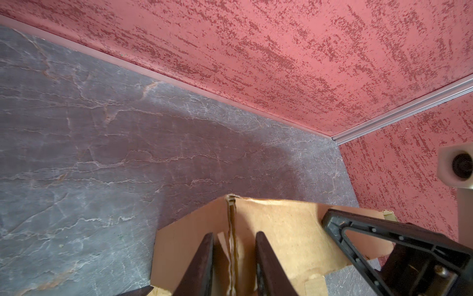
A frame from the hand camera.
To aim at the cardboard located at <234, 217>, where should the TCP go, across and up or down?
Answer: left by 0.0 centimeters, up by 1.2 centimeters
Estimate how much forward motion is left before the fingertips draw even with the cardboard located at <234, 217>.
Answer: 0.5 centimeters
